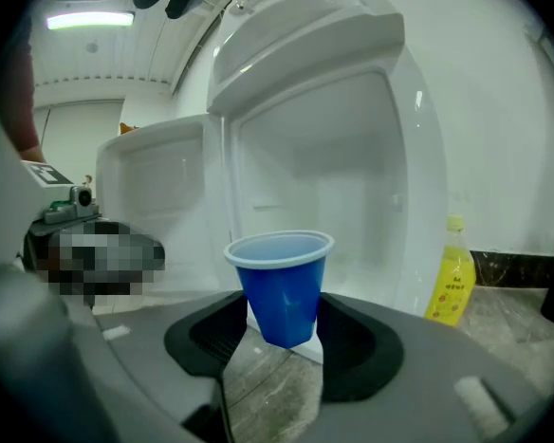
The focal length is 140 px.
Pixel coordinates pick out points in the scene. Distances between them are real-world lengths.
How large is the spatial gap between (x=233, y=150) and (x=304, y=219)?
21.9cm

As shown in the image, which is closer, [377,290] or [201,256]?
[377,290]

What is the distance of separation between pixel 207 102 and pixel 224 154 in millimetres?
107

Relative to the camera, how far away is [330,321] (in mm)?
68

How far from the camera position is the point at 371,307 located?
0.057 m

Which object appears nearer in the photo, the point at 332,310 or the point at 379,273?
the point at 332,310

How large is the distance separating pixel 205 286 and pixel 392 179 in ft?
1.369

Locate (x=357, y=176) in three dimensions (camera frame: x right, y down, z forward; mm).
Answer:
(160, -90, 257)

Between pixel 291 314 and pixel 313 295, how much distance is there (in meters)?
0.017

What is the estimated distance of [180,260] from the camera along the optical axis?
0.267 m

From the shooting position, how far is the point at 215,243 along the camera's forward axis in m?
0.247

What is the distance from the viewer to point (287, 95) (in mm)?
164

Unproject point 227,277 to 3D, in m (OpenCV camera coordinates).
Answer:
(-0.096, 0.107, 0.257)

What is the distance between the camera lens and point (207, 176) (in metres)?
0.232

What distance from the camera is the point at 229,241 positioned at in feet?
0.823

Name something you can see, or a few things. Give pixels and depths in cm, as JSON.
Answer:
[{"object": "blue cup", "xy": [283, 282], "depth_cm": 6.7}]

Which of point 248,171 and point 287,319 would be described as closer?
point 287,319

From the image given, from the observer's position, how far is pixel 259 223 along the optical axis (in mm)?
275
